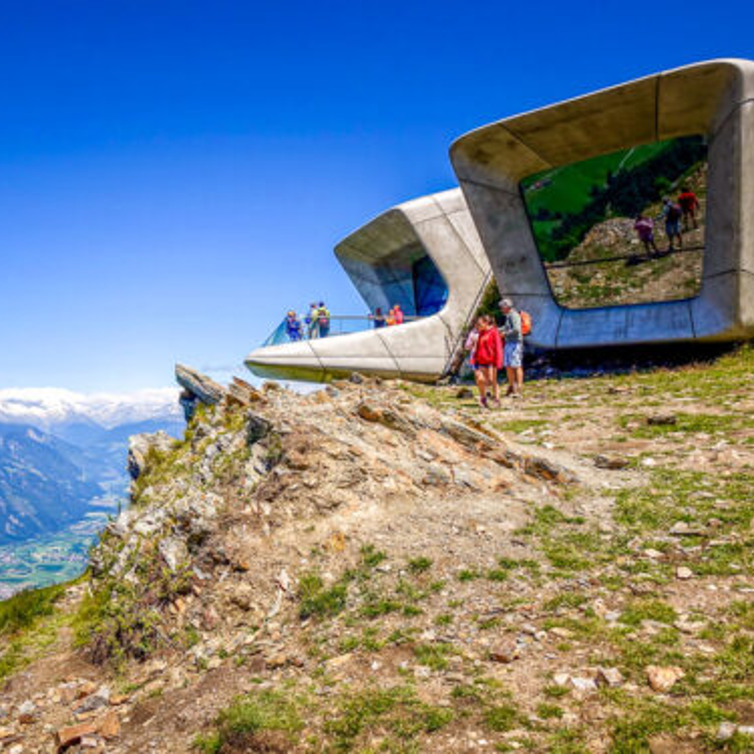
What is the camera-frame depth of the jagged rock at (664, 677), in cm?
451.6
